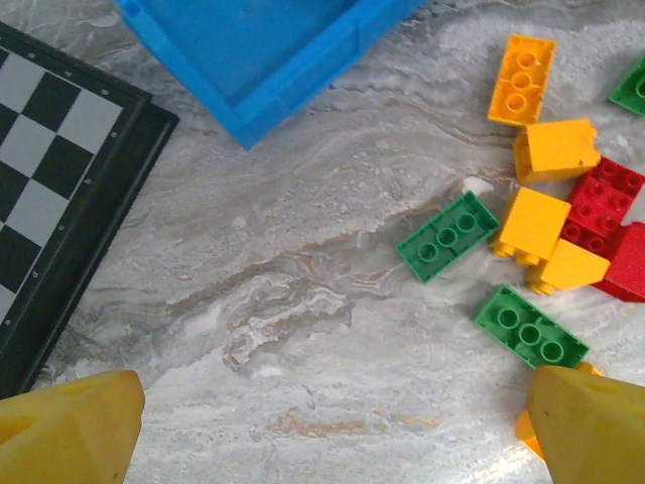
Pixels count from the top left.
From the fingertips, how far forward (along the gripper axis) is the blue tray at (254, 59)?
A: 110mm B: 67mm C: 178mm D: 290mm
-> D: 290mm
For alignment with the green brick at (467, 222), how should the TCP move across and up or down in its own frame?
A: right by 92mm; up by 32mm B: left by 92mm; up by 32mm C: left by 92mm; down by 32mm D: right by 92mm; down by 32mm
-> D: right by 92mm; down by 32mm
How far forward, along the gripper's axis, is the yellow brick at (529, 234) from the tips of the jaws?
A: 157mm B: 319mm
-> A: 157mm
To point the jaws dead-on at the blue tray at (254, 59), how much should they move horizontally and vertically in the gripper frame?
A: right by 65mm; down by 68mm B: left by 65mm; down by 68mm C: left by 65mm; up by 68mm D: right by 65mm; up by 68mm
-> C: left by 65mm; up by 68mm
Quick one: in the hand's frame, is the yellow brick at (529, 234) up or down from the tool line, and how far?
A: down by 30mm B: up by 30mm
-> A: down by 30mm
